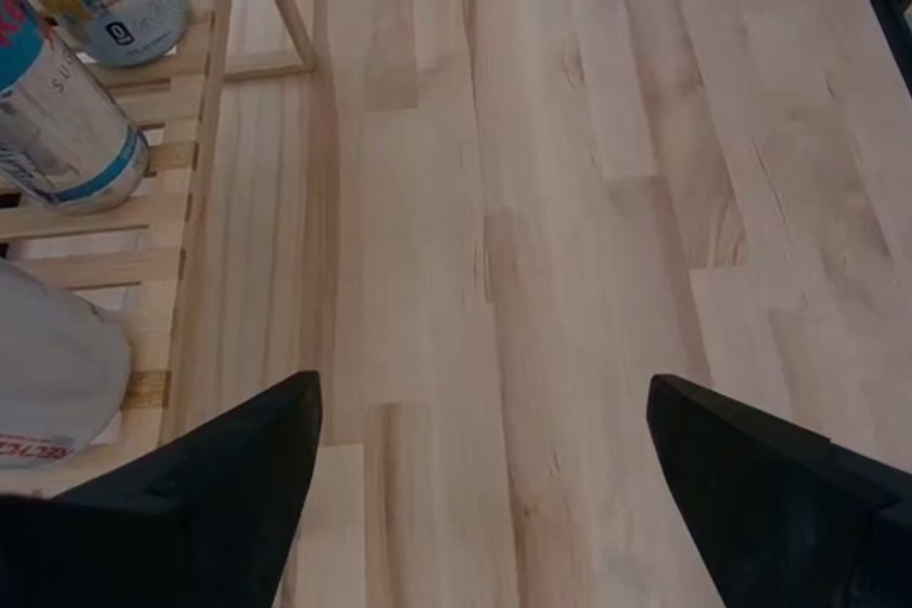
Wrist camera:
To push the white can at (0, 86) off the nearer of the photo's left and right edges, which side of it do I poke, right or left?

right

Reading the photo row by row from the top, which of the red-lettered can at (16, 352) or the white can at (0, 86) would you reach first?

the white can

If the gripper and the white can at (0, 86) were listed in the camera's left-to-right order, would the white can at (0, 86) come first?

yes

